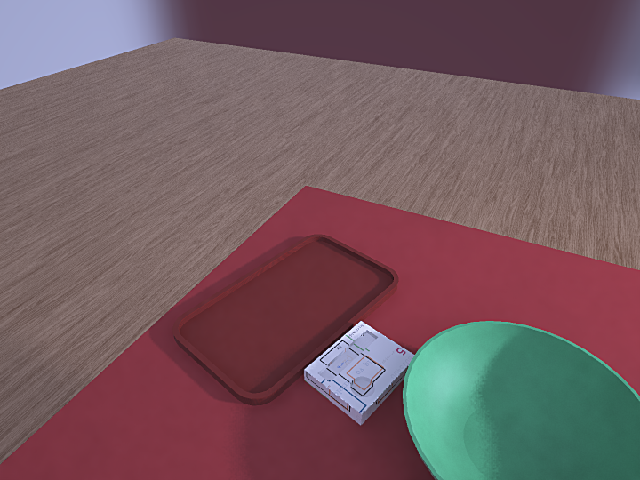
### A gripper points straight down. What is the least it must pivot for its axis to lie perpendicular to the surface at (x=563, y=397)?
40°

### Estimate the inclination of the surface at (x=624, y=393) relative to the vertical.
19°

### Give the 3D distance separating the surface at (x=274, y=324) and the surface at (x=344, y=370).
0.10 meters

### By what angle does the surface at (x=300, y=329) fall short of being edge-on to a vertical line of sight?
90°

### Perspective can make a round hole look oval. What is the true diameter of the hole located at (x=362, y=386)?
0.02 meters

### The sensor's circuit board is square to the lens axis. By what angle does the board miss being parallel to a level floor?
54°

